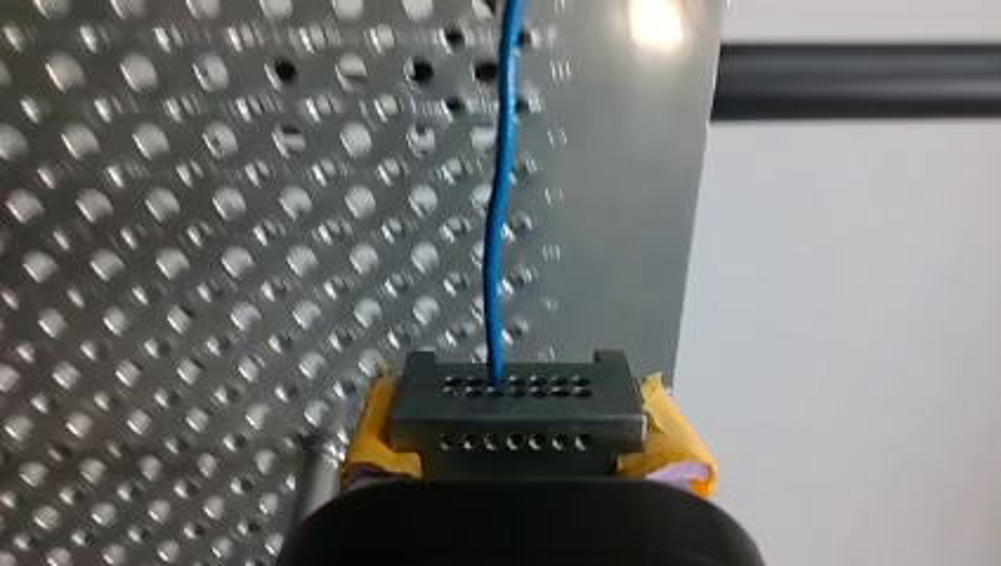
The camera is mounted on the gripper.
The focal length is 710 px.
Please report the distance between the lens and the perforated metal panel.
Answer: 22.5 centimeters
